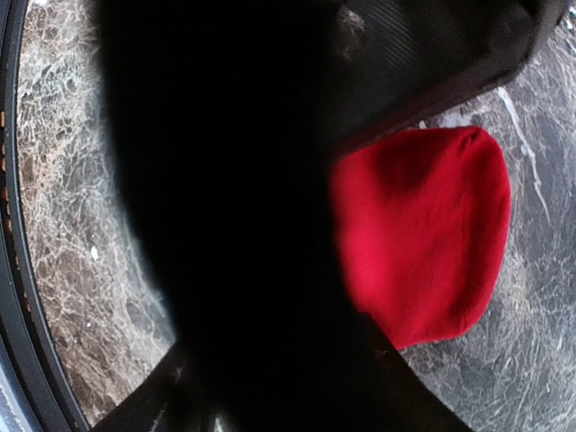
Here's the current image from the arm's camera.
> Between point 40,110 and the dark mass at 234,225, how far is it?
10.9 centimeters
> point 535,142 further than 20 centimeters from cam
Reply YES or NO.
NO
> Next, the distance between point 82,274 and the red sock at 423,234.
13.6 centimeters
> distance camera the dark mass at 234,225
10.7 centimeters
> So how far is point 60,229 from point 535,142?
21.5 centimeters
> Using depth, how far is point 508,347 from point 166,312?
15.5 centimeters
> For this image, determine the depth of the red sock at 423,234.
9.9 centimeters
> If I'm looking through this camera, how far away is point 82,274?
11.2 centimeters
